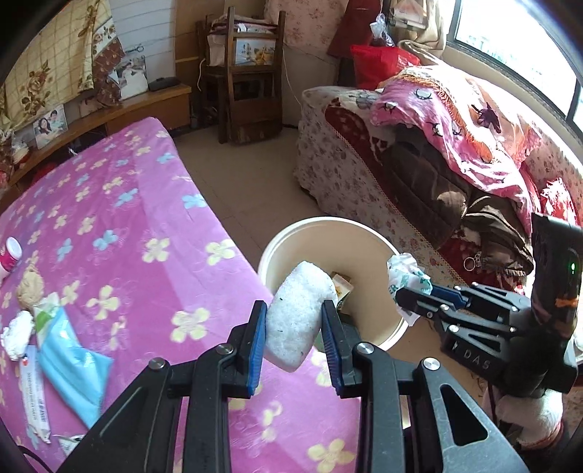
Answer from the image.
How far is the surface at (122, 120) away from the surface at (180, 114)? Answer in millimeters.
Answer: About 373mm apart.
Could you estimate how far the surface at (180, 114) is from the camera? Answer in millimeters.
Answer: That's 1056mm.
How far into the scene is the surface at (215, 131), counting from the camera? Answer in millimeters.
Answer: Close to 1375mm.
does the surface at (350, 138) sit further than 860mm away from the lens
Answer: no
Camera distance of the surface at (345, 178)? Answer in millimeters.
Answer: Roughly 716mm.
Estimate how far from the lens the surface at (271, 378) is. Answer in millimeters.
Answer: Its depth is about 171mm.
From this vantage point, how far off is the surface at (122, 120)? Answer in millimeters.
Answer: Approximately 816mm.
